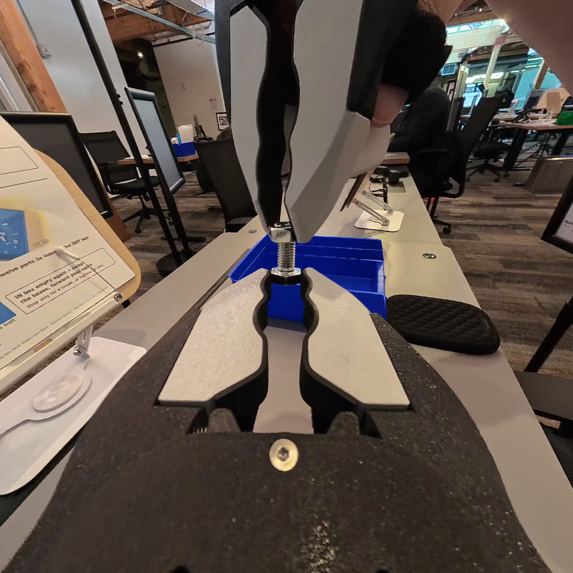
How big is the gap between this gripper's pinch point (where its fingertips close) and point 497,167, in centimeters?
520.7

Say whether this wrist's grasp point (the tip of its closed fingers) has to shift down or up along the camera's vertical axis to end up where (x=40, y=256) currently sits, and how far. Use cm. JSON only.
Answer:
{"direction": "up", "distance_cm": 3.0}

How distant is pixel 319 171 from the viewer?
0.302 feet

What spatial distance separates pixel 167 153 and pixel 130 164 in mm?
2870

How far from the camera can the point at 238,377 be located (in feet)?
0.226

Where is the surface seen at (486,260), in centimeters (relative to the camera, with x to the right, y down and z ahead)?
(156.7, -20.0, 188.5)

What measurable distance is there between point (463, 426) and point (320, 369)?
0.037 m

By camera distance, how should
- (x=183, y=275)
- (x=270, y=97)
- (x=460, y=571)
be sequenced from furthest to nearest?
(x=183, y=275), (x=270, y=97), (x=460, y=571)

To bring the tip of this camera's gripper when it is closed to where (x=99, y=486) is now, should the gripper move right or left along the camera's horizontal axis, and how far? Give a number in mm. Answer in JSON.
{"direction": "left", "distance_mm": 36}

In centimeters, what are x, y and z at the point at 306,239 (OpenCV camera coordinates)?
(1.0, -2.3, 11.6)

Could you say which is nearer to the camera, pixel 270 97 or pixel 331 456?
pixel 331 456

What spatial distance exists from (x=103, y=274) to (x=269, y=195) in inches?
14.05

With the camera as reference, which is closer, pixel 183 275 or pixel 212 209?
pixel 183 275

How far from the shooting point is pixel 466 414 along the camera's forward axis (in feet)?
0.201

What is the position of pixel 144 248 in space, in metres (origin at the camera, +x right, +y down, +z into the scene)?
(-1.545, -0.418, 2.618)

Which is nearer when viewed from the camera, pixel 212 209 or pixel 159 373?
pixel 159 373

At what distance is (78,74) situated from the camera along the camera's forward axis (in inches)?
150.54

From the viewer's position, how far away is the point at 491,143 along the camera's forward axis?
3.622 meters

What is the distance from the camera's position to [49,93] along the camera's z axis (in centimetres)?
203.5

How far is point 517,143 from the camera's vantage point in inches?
145.42

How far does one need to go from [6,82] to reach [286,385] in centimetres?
505.0

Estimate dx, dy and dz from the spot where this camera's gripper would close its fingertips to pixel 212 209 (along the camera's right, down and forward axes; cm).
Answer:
(-108.9, -113.9, 341.8)

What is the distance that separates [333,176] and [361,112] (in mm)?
21

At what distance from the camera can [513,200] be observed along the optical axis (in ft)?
9.662

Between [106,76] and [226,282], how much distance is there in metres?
1.729

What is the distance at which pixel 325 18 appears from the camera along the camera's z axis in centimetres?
7.7

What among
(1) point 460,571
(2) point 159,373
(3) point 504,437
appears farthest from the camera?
(3) point 504,437
